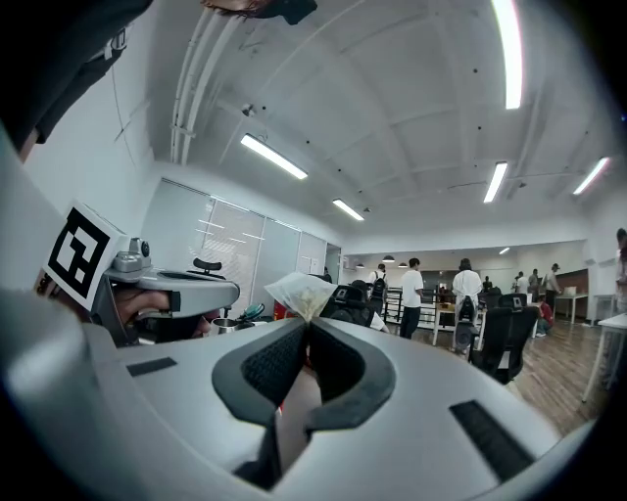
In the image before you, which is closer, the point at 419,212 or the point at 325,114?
the point at 325,114

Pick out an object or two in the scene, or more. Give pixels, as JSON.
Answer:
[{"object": "tea bag", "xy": [298, 292]}]

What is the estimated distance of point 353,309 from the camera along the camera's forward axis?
1348mm

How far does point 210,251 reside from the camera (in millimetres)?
2425

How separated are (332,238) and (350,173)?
2203 mm

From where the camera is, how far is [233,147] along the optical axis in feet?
8.468

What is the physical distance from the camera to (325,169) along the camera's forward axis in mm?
3235

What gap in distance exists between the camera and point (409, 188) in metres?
3.577

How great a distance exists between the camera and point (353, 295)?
123.2 centimetres

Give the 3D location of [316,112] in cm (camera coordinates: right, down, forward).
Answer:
(10.4, -233.3, 203.6)

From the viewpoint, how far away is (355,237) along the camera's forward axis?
544.1 cm

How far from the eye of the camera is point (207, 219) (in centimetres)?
240.9

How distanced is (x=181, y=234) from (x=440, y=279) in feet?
23.572

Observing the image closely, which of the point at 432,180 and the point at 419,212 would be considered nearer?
the point at 432,180

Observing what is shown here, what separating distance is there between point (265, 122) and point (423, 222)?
194.35 inches

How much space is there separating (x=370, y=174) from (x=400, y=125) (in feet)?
4.848

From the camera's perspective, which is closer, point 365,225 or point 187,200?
point 187,200

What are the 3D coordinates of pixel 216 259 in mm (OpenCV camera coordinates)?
(-1771, 244, 2489)
